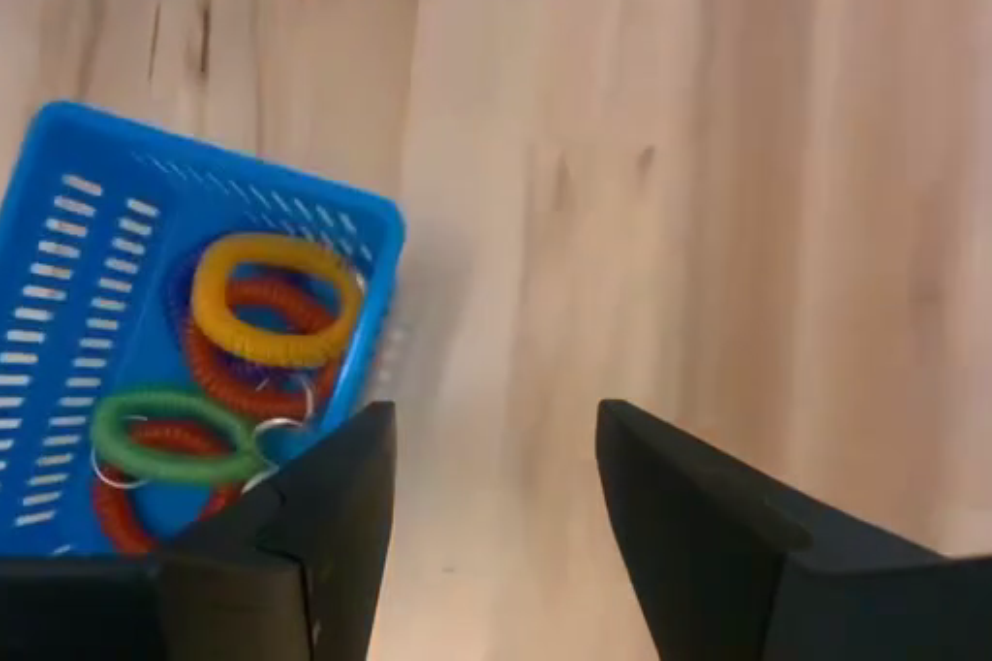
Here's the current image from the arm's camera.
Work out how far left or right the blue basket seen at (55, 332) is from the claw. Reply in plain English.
The side offset from the fingertips to the blue basket seen at (55, 332) works out to 13.4 cm to the left.
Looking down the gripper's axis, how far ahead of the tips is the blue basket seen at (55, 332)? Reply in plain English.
The fingertips would come level with the blue basket seen at (55, 332) after a forward move of 8.7 cm.
